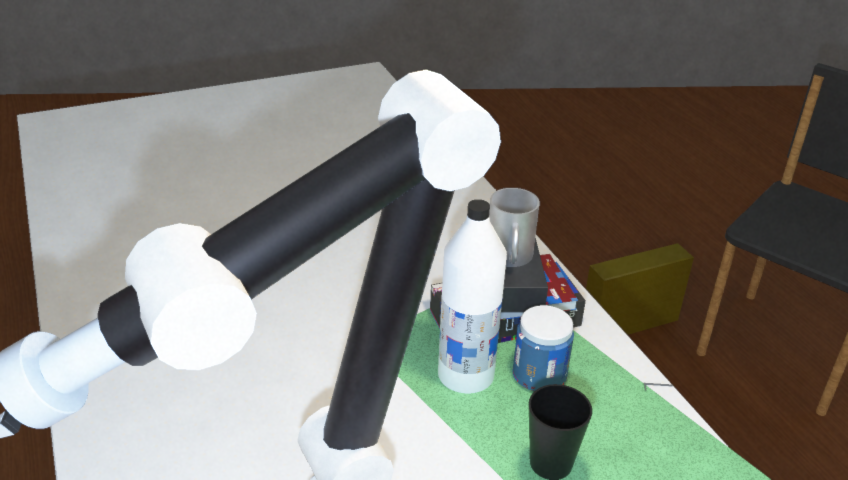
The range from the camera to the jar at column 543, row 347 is 4 ft.
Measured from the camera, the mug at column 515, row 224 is 4 ft away.
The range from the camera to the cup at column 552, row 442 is 4 ft.
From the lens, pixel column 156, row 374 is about 4 ft away.
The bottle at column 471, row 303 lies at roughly 4 ft from the camera.
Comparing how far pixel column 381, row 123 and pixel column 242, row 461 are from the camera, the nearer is pixel column 381, row 123.
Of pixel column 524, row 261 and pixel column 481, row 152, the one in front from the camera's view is pixel column 481, row 152.
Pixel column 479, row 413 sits 4 ft from the camera.
